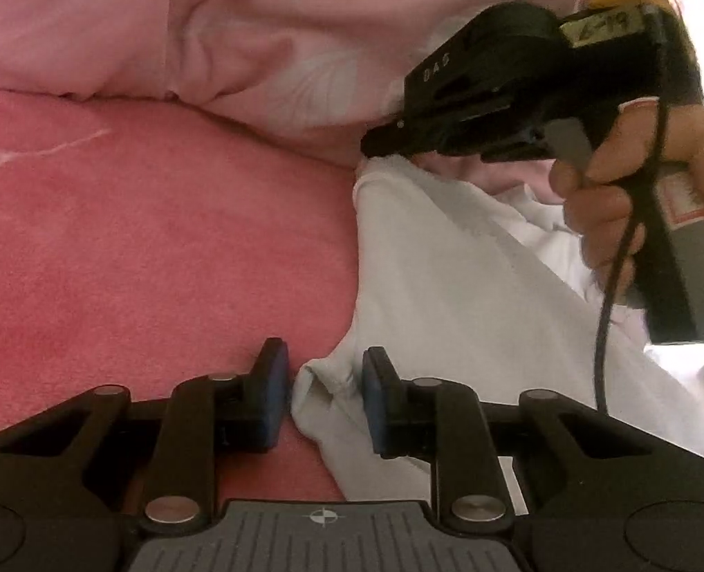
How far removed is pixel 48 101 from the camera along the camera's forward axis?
0.209 metres

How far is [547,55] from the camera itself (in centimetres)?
17.8

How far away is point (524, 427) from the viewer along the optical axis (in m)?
0.094

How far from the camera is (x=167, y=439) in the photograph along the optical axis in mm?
80

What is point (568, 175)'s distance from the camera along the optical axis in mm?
200

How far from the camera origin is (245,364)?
150 millimetres

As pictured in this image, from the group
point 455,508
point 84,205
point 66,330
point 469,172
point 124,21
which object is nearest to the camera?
point 455,508

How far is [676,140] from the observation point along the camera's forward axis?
159 millimetres

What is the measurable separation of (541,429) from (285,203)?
7.12 inches

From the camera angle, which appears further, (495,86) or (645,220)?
(495,86)

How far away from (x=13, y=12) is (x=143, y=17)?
0.062m

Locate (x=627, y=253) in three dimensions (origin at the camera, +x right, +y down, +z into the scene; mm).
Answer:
(103, -10, 174)

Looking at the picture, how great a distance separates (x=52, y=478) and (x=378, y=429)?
0.212 feet

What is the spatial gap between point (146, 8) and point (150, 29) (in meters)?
0.013

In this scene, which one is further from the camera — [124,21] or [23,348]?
[124,21]

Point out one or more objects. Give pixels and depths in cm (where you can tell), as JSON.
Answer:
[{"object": "white garment", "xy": [435, 281]}, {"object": "red blanket", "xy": [82, 212], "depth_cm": 16.4}]

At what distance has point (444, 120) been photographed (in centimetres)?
23.8

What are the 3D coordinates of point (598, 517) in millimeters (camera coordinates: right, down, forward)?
(34, 32, 61)
